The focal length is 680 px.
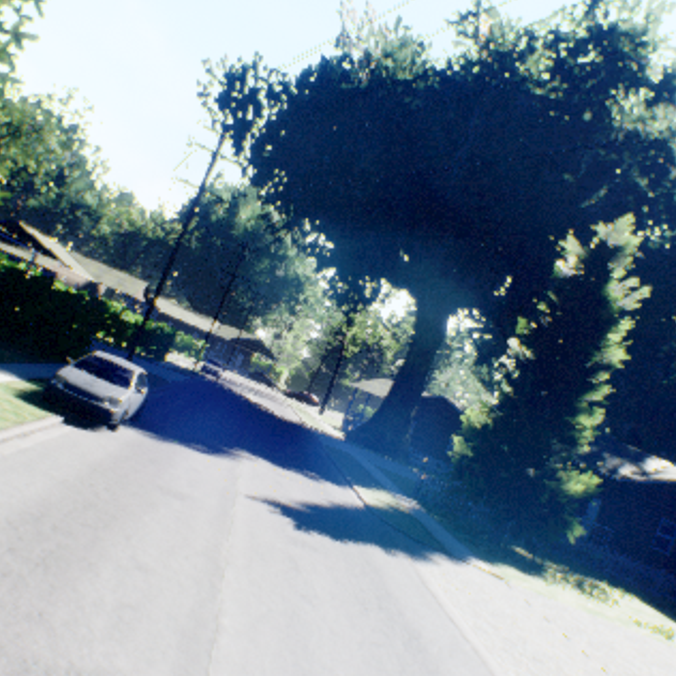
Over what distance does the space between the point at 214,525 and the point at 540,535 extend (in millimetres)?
16612

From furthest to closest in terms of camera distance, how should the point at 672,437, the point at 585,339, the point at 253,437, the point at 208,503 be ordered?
the point at 672,437 > the point at 253,437 > the point at 585,339 > the point at 208,503

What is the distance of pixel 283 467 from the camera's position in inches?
928

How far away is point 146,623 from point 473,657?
5.78m

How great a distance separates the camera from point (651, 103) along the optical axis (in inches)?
2052

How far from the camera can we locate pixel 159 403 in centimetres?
2747

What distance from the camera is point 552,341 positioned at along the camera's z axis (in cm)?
2649

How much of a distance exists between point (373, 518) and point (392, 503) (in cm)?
489

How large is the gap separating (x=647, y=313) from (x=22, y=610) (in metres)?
54.8

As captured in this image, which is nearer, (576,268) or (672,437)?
(576,268)

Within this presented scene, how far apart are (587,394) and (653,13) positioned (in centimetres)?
3914

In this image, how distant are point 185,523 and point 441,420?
175 ft

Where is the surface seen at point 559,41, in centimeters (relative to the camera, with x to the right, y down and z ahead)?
(1729, -2302, 5443)

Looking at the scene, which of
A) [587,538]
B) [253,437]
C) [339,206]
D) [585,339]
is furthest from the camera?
[339,206]

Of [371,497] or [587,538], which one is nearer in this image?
[371,497]

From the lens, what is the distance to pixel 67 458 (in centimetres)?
1278

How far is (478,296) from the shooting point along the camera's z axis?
50.8 m

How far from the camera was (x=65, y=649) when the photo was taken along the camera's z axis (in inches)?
238

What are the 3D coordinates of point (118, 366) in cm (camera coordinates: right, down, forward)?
(-592, 81, 1840)

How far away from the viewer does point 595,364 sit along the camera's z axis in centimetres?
2693

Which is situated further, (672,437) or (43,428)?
(672,437)

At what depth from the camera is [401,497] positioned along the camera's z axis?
2846 centimetres

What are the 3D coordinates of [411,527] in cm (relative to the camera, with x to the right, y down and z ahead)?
(231, 597, 2127)
